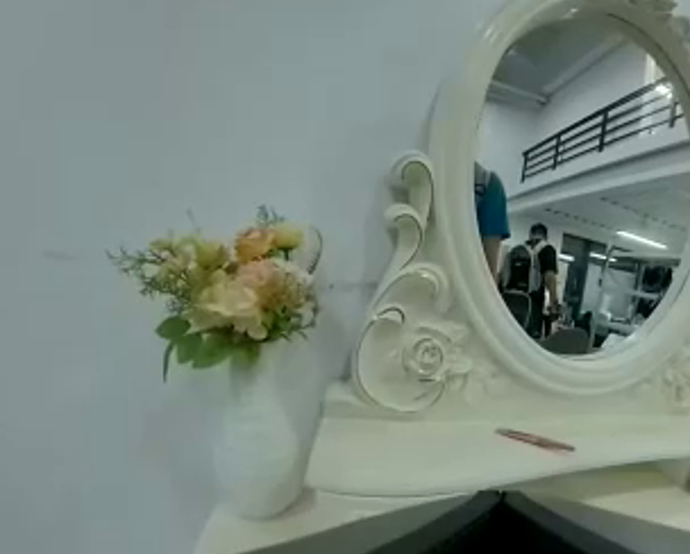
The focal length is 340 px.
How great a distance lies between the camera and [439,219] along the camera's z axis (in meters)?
0.39

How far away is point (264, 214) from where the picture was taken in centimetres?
40.1

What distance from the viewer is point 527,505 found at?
0.246ft

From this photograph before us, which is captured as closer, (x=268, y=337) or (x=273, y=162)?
(x=268, y=337)

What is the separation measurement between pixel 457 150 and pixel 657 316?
44.6cm

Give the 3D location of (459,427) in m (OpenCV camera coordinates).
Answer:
(0.137, 0.196, 0.400)

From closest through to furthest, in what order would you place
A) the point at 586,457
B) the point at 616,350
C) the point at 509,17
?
1. the point at 586,457
2. the point at 509,17
3. the point at 616,350

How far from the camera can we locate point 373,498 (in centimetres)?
28.8

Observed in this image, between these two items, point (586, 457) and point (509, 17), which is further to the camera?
point (509, 17)

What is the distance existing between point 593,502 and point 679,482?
0.20 metres

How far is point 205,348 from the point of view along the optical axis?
12.73 inches

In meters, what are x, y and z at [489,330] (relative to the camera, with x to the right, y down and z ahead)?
(0.174, 0.065, 0.395)

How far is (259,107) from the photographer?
436 mm

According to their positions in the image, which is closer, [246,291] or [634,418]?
[246,291]

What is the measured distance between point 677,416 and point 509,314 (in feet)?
1.39

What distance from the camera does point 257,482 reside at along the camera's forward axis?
34.6cm

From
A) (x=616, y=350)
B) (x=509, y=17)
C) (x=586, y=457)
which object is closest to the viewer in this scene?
(x=586, y=457)

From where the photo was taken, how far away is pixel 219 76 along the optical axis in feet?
1.43

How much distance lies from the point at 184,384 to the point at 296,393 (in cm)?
15.1

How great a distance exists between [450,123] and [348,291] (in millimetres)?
239

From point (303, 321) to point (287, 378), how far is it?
143 mm

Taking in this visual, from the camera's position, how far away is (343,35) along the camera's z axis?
16.56 inches

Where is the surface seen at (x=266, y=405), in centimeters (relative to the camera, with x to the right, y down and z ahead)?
(-8.7, 12.9, 36.2)
